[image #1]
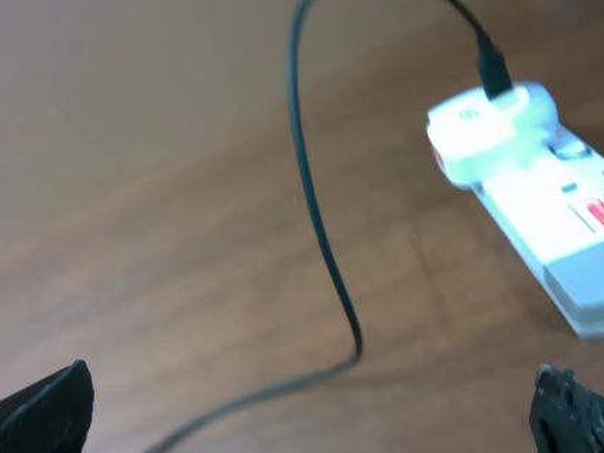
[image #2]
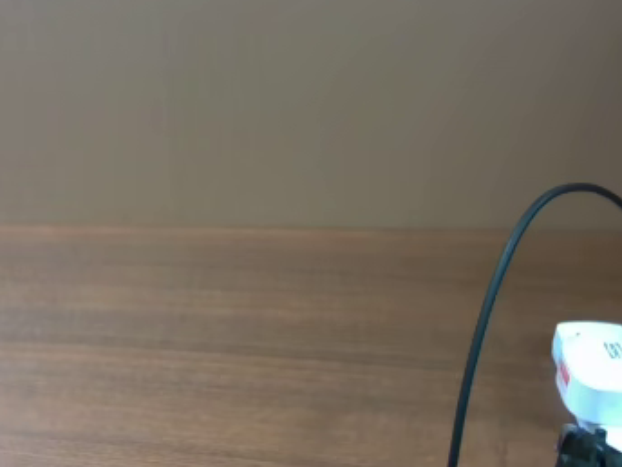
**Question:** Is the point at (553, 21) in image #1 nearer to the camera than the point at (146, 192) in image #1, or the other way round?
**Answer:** The point at (553, 21) in image #1 is nearer.

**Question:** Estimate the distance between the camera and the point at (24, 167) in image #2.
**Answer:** Close to 65.0 cm.

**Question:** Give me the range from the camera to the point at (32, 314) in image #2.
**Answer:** About 49.2 cm.

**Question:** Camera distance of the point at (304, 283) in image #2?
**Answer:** Its depth is about 52.8 cm.

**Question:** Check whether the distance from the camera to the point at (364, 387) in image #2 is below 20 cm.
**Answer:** No.

